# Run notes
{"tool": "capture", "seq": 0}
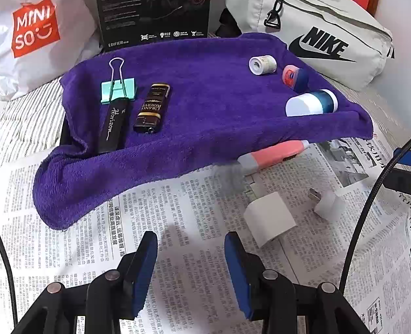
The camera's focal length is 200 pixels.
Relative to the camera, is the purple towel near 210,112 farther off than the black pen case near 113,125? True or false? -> true
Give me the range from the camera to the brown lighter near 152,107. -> about 7.6 in
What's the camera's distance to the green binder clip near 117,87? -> about 8.2 in
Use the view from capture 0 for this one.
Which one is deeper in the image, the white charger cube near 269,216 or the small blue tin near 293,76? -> the small blue tin
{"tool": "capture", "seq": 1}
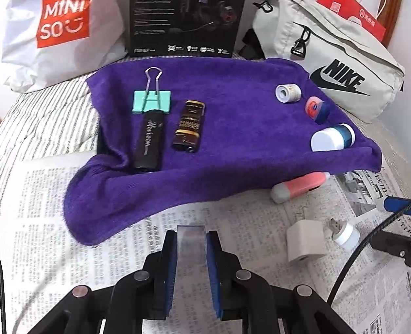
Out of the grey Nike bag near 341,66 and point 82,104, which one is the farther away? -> the grey Nike bag near 341,66
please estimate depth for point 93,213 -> about 4.5 in
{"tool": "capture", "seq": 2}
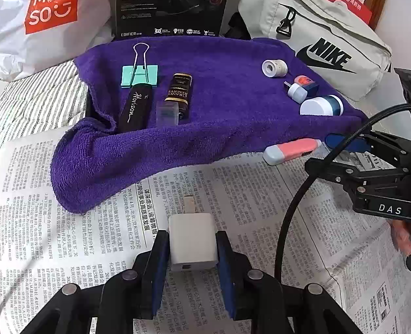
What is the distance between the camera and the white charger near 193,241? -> about 4.0 in
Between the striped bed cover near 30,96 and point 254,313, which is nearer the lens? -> point 254,313
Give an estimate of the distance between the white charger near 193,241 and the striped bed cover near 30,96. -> about 11.6 in
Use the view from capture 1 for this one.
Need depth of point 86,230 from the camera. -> about 4.5 in
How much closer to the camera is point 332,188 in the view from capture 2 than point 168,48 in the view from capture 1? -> 6.4 in
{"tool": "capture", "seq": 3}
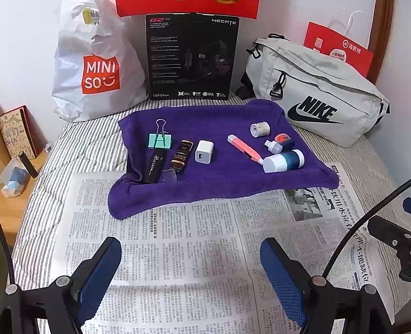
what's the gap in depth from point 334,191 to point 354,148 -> about 5.0 in
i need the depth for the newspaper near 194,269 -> about 8.9 in
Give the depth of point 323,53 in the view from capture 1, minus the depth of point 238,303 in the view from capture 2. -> 9.1 in
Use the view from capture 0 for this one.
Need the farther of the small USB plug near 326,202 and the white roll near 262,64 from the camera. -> the white roll
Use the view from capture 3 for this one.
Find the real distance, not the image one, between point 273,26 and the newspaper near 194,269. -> about 24.7 in
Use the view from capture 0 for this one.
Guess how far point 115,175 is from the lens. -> about 5.4 in
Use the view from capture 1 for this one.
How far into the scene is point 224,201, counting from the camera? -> about 6.7 in
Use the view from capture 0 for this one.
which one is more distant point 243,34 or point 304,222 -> point 243,34
